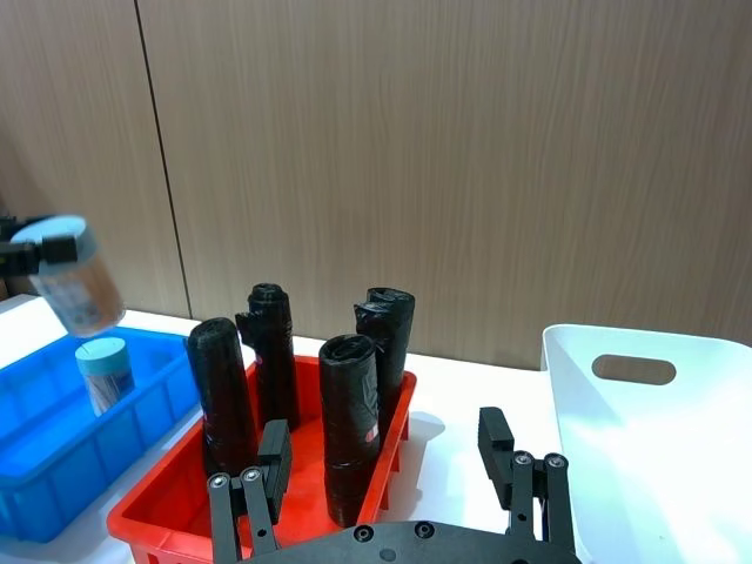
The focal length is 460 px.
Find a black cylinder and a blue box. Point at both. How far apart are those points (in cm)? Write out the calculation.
Black cylinder: at (346, 357), depth ≈ 33.9 cm
Blue box: at (64, 452), depth ≈ 37.1 cm
Difference in the image plane ≈ 24.5 cm
Depth difference = 37.1 − 33.9 = 3.2 cm
Distance = √(difference in the image plane² + depth difference²) = √(24.5² + 3.2²) = 24.7 cm
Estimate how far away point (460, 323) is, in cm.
62.6
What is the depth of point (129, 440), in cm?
44.7
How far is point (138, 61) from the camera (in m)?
0.632
